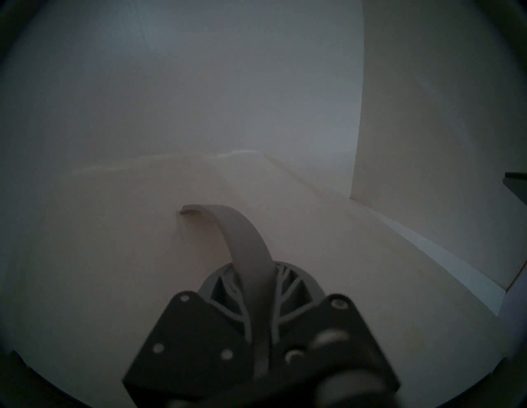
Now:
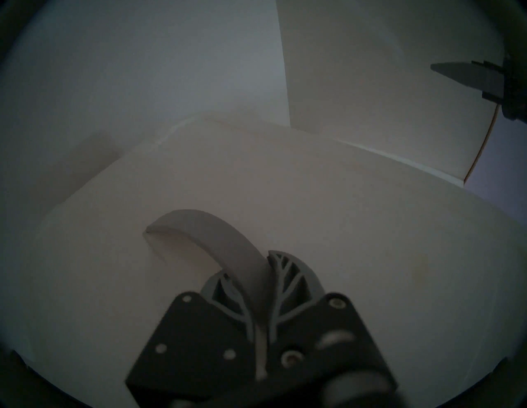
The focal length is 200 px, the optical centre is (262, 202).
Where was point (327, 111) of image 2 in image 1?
[392, 190]
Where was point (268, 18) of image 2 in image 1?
[352, 94]
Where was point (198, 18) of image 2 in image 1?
[291, 86]
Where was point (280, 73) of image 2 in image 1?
[353, 145]
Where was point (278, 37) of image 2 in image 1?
[358, 113]
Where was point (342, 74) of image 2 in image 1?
[414, 160]
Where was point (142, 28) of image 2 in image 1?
[241, 86]
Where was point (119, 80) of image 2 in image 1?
[212, 128]
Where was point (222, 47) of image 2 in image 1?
[306, 116]
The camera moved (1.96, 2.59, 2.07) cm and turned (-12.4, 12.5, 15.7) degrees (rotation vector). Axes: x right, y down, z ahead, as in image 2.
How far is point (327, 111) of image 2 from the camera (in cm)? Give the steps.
Match in image 1: (392, 190)
Lens distortion: too large to triangulate
Depth ≈ 55.6 cm
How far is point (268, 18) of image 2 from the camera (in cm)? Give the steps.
Match in image 1: (352, 94)
Lens distortion: too large to triangulate
Depth ≈ 41.9 cm
